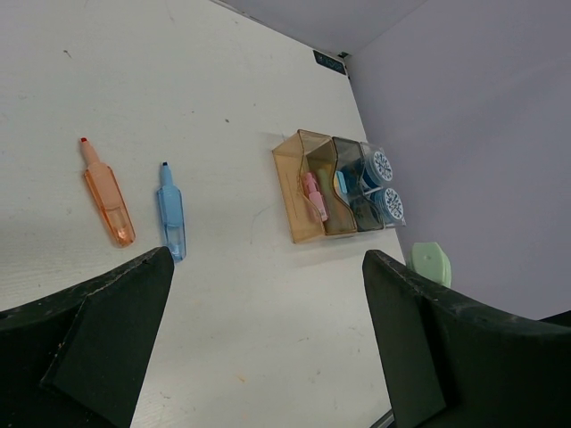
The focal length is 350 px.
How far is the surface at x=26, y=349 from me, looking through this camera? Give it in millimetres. 66 millimetres
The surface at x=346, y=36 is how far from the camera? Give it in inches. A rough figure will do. 31 inches
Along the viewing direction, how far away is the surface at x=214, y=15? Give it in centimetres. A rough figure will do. 55 centimetres
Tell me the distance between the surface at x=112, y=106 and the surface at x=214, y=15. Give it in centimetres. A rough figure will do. 27 centimetres
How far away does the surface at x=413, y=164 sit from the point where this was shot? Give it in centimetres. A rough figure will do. 77 centimetres
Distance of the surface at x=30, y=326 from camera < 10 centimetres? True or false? true
